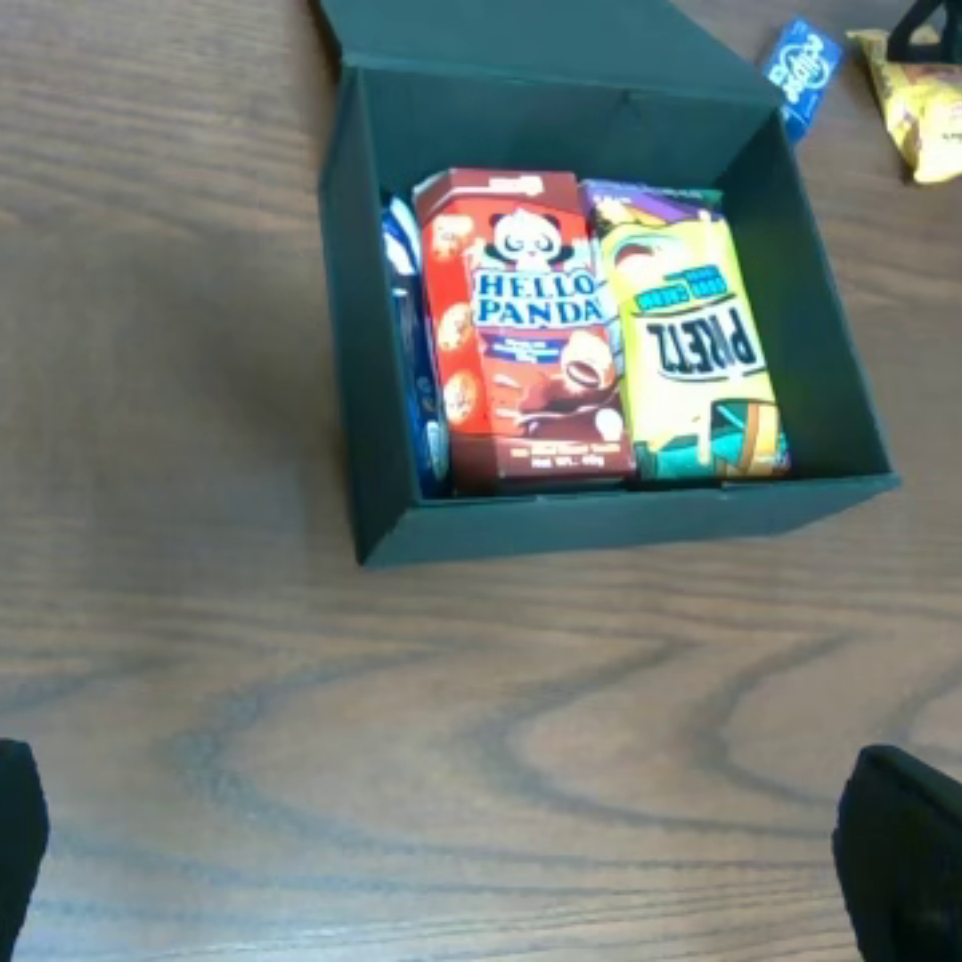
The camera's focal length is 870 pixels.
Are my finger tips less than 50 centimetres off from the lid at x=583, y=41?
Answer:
yep
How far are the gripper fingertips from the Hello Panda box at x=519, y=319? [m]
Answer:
About 0.28 metres straight-line.
